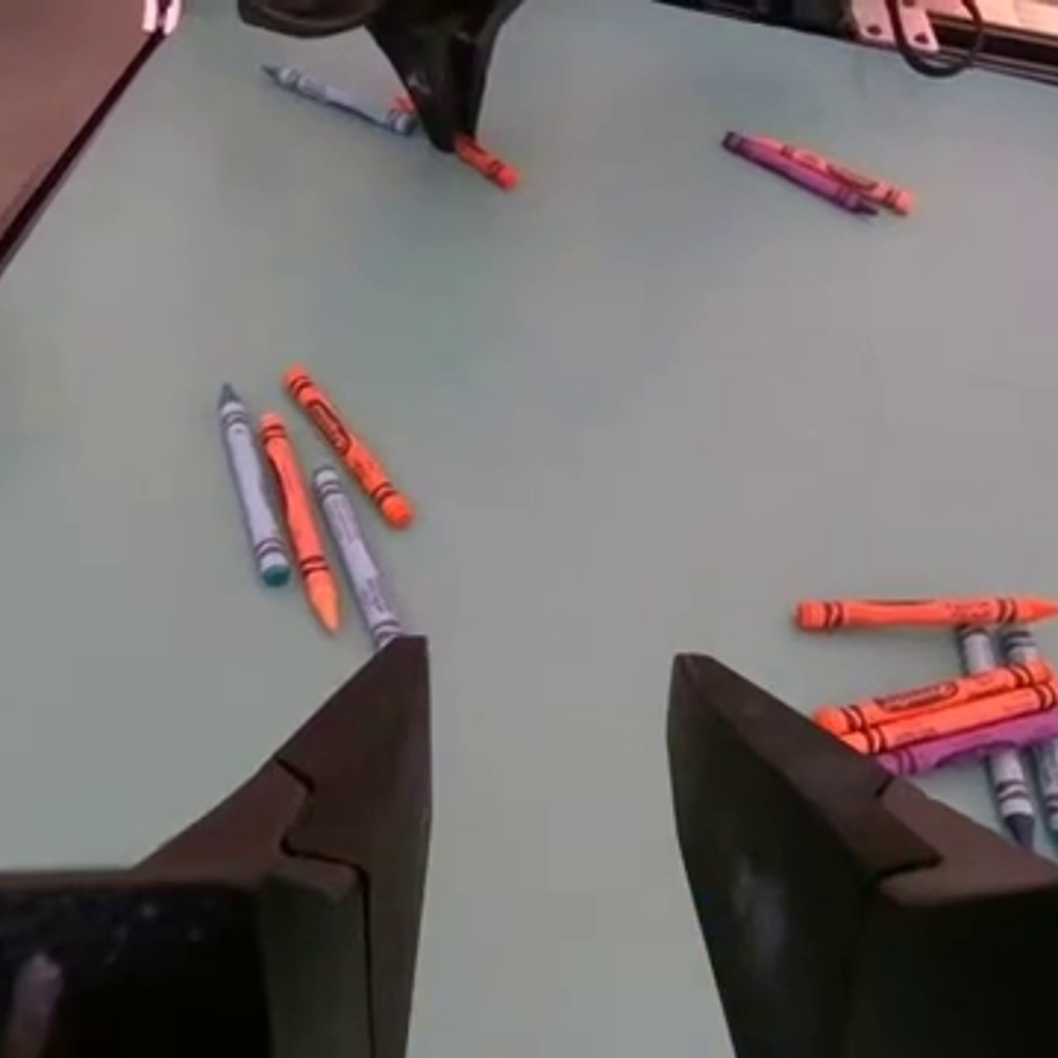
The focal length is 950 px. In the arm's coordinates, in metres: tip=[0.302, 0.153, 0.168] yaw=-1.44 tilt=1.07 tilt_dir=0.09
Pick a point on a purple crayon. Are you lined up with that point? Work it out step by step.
Purple crayon: at (1053, 724)
Spot straight below the gripper: (456, 1045)
Gap right in the image ~ 0.188 m
Gap up in the image ~ 0.091 m
Image right, in the arm's axes = (cos(yaw), sin(yaw)) = (cos(-1.44), sin(-1.44)) = (0.130, -0.991)
Image up, in the arm's axes = (-sin(yaw), cos(yaw)) = (0.991, 0.130)
Move = gap right * image right + gap up * image up = 0.188 * (0.130, -0.991) + 0.091 * (0.991, 0.130) = (0.115, -0.174) m
Goal = tip + move = (0.302, 0.153) + (0.115, -0.174) = (0.417, -0.021) m
Length of the move = sqrt(0.115**2 + (-0.174)**2) = 0.209 m
Lined up (within 0.02 m)? 0.209 >= 0.02, so no
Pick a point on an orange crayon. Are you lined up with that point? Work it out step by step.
Orange crayon: at (877, 709)
Spot straight below the gripper: (456, 1045)
Gap right in the image ~ 0.133 m
Gap up in the image ~ 0.098 m
Image right, in the arm's axes = (cos(yaw), sin(yaw)) = (cos(-1.44), sin(-1.44)) = (0.130, -0.991)
Image up, in the arm's axes = (-sin(yaw), cos(yaw)) = (0.991, 0.130)
Move = gap right * image right + gap up * image up = 0.133 * (0.130, -0.991) + 0.098 * (0.991, 0.130) = (0.114, -0.119) m
Goal = tip + move = (0.302, 0.153) + (0.114, -0.119) = (0.416, 0.034) m
Length of the move = sqrt(0.114**2 + (-0.119)**2) = 0.165 m
Lined up (within 0.02 m)? 0.165 >= 0.02, so no
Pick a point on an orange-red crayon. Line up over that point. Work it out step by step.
Orange-red crayon: at (360, 459)
Spot straight below the gripper: (456, 1045)
Gap right in the image ~ -0.038 m
Gap up in the image ~ 0.184 m
Image right, in the arm's axes = (cos(yaw), sin(yaw)) = (cos(-1.44), sin(-1.44)) = (0.130, -0.991)
Image up, in the arm's axes = (-sin(yaw), cos(yaw)) = (0.991, 0.130)
Move = gap right * image right + gap up * image up = -0.038 * (0.130, -0.991) + 0.184 * (0.991, 0.130) = (0.177, 0.062) m
Goal = tip + move = (0.302, 0.153) + (0.177, 0.062) = (0.479, 0.215) m
Length of the move = sqrt(0.177**2 + 0.062**2) = 0.188 m
Already lined up (within 0.02 m)? 0.188 >= 0.02, so no
